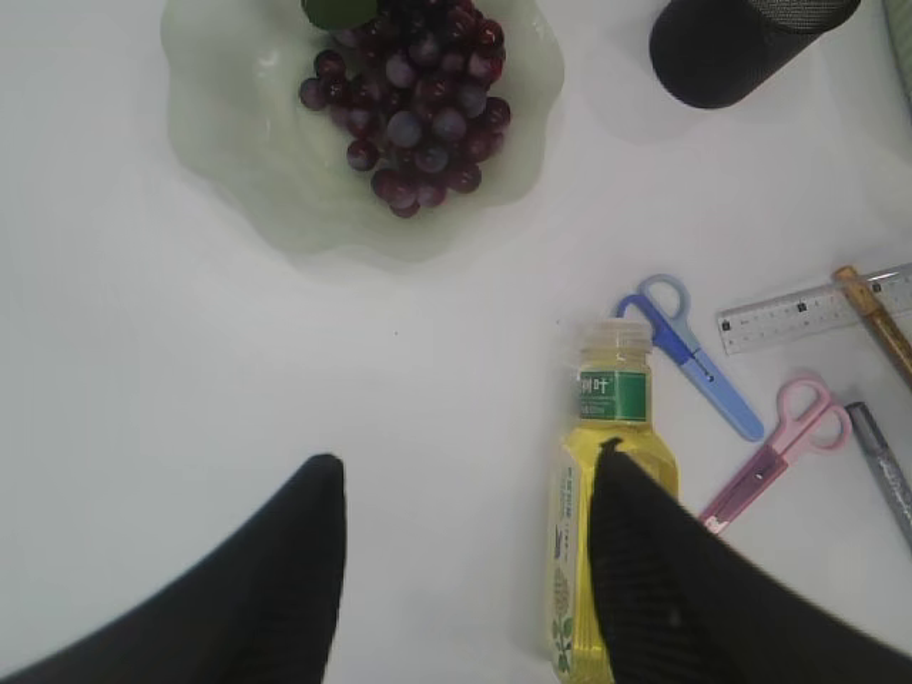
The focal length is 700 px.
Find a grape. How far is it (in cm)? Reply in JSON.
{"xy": [403, 128], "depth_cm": 37.3}
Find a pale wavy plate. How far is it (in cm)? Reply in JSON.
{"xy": [238, 53], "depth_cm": 41.5}
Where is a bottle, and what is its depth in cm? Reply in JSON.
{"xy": [616, 378], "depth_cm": 39.5}
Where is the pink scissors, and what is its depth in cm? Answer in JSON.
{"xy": [793, 438], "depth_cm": 45.1}
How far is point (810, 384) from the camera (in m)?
0.458
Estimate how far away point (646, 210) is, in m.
0.461
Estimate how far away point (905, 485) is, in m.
0.453
